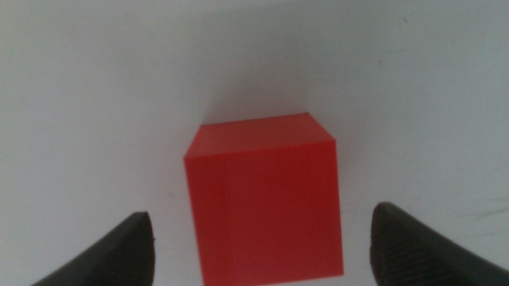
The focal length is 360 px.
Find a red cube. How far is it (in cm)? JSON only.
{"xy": [264, 198], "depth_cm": 12.2}
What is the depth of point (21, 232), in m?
0.169
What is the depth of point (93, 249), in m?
0.092
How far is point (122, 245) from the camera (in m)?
0.094
